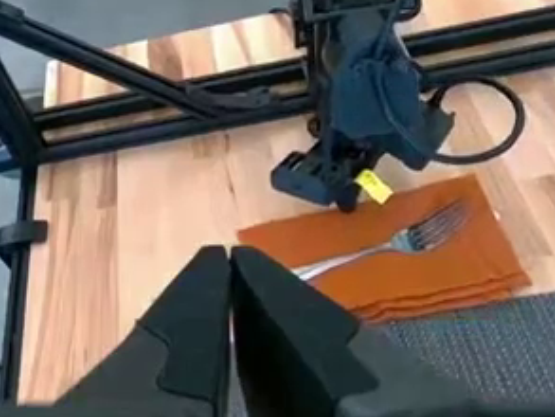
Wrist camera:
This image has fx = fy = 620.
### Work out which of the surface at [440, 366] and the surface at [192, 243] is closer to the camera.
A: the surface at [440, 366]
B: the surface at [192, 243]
A: the surface at [440, 366]

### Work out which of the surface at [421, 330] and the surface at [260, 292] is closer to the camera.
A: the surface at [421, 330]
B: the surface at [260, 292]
B: the surface at [260, 292]

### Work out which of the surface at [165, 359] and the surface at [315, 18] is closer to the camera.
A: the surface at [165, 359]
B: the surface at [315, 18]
A: the surface at [165, 359]

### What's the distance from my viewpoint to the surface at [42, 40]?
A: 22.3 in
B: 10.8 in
A: 22.3 in

